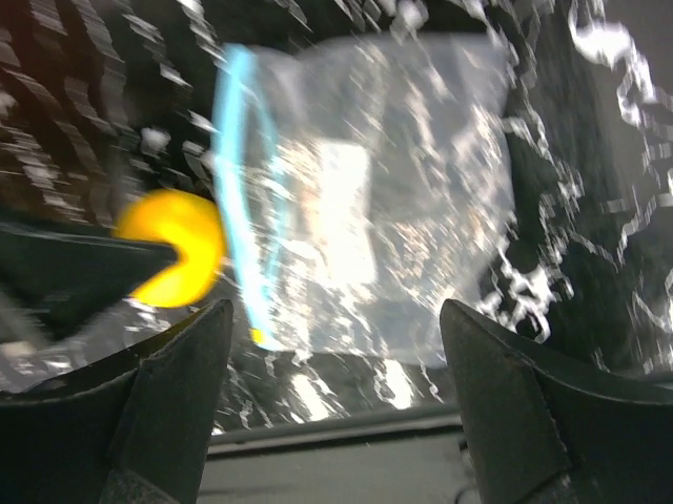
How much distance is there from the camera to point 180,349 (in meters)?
0.102

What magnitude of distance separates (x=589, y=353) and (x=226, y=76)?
320 mm

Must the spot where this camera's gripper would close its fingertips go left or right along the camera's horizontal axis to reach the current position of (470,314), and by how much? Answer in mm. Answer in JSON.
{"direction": "right", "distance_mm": 41}

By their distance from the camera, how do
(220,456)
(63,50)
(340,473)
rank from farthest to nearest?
(220,456), (340,473), (63,50)

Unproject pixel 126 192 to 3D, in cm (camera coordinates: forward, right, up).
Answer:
(32.0, -16.8, 5.0)

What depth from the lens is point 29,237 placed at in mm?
192

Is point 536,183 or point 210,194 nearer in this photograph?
point 536,183

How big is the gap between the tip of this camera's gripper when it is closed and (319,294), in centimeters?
18.1

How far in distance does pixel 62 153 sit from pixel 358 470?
0.394m

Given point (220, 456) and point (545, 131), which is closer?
point (545, 131)

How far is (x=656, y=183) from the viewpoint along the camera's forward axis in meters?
0.242

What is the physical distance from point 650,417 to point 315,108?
0.247m

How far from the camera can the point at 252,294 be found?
327 millimetres

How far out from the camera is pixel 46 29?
10.73 inches

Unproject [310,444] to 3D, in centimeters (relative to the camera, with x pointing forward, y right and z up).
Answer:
(42.0, -3.1, -19.3)

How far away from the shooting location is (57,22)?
0.882ft

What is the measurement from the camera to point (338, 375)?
14.45 inches

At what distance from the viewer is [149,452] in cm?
8.6

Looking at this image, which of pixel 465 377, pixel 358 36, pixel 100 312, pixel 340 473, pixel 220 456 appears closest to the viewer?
pixel 465 377

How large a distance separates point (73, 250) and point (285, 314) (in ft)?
0.572

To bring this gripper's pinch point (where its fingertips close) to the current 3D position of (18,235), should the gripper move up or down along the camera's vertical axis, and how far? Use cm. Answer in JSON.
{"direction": "up", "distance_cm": 2.9}

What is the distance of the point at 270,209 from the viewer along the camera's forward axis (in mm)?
302

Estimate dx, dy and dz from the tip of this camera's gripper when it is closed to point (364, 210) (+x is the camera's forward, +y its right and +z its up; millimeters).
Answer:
(139, 18, 51)

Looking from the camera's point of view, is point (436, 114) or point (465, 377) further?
point (436, 114)

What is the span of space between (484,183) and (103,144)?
0.900 ft

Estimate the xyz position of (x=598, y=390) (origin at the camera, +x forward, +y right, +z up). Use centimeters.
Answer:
(7.1, 4.5, -2.3)

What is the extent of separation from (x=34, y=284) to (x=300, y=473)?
0.347 meters
